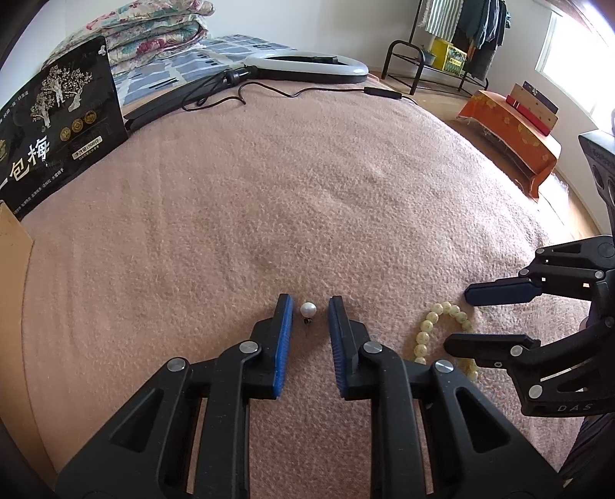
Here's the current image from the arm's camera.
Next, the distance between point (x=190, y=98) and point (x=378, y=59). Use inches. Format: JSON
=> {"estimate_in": 79.4}
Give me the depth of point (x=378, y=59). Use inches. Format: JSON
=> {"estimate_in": 59.9}
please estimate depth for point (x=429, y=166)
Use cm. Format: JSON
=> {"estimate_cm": 21.6}
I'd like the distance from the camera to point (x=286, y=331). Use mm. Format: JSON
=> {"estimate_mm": 91}
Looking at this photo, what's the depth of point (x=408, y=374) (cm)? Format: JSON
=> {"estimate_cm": 6.7}
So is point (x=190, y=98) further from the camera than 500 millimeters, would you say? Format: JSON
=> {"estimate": false}
